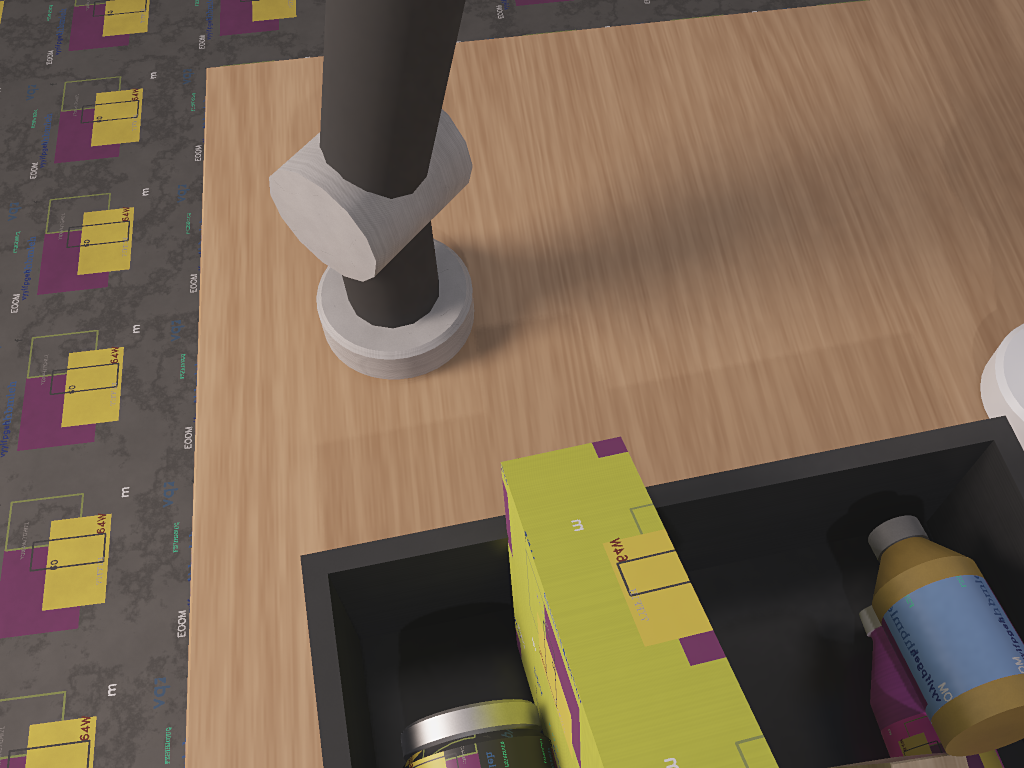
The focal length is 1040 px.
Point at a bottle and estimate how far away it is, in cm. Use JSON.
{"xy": [949, 639], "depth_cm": 52.1}
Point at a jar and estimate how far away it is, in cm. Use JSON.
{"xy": [479, 738], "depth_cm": 51.5}
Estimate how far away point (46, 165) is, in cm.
205.6
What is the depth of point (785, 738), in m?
0.616
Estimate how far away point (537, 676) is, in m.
0.554
